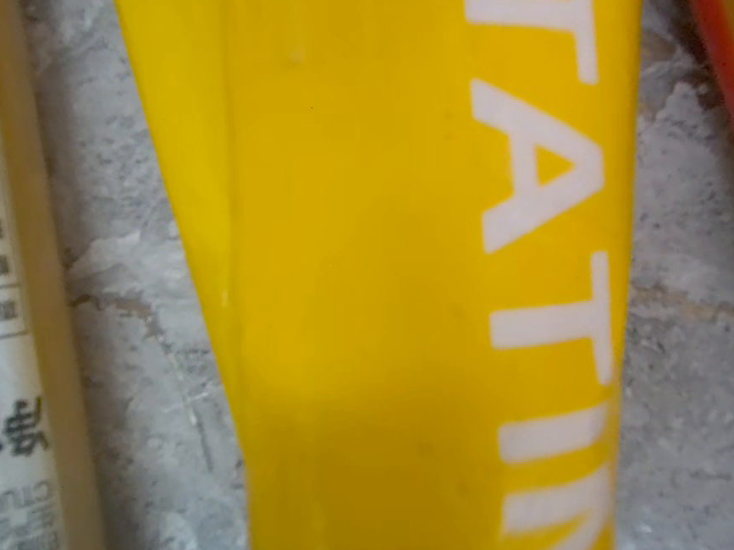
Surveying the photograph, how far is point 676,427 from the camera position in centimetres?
9.4

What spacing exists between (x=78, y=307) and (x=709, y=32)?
0.381 feet

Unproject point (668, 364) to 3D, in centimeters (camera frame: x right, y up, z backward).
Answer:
(5.3, -1.5, -9.4)

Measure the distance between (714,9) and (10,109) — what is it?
0.112 m

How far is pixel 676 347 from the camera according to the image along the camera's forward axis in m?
0.094

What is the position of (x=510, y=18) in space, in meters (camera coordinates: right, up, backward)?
(0.015, 0.026, -0.058)

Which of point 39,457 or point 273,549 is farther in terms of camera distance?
point 39,457

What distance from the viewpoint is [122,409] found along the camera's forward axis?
0.108 meters

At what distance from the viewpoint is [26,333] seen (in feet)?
0.310

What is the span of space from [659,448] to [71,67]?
122mm

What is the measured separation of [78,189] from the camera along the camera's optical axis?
108 mm

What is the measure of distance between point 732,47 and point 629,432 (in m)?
0.061

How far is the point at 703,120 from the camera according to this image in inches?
3.62

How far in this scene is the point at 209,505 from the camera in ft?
0.349

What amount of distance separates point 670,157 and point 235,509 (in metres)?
0.096

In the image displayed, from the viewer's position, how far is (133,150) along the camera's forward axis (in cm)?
10.6

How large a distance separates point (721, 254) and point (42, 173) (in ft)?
0.387

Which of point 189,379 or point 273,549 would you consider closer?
point 273,549

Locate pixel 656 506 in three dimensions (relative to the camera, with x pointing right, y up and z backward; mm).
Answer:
(51, -38, -95)

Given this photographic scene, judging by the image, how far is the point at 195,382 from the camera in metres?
0.106
